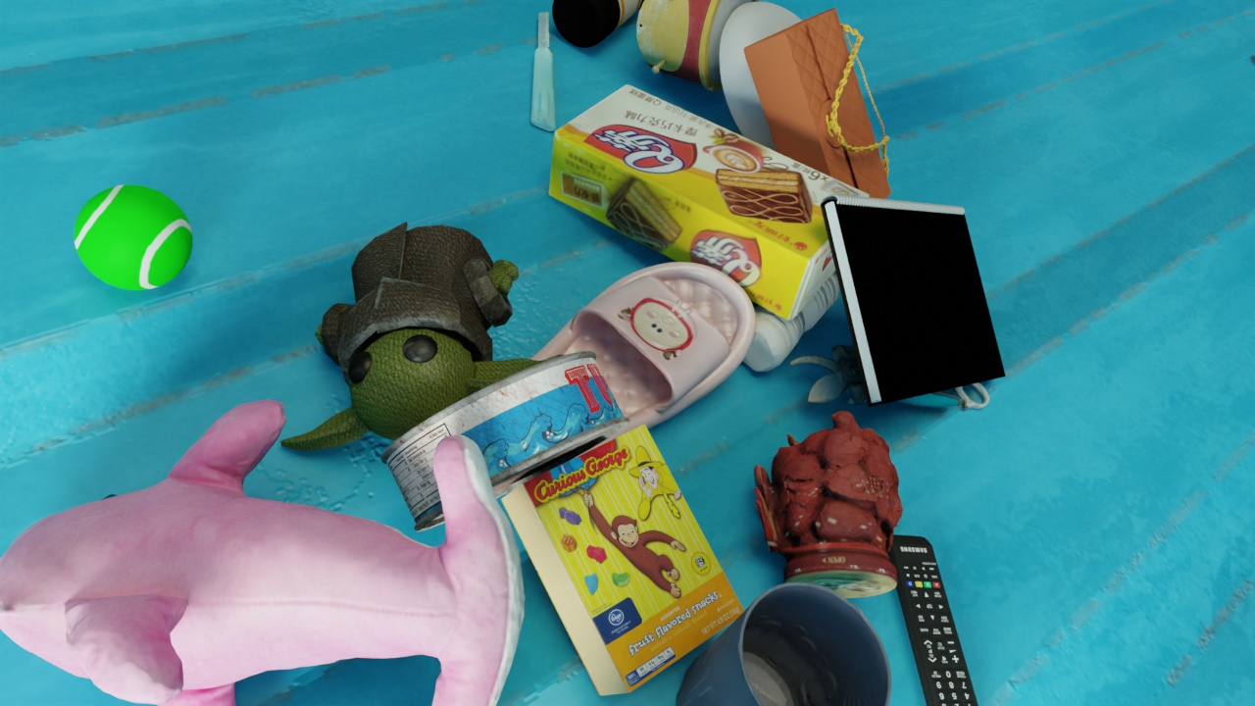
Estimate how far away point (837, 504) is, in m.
0.54
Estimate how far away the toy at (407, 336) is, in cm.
55.9
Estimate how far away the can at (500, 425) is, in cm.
49.6
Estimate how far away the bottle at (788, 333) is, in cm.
71.4
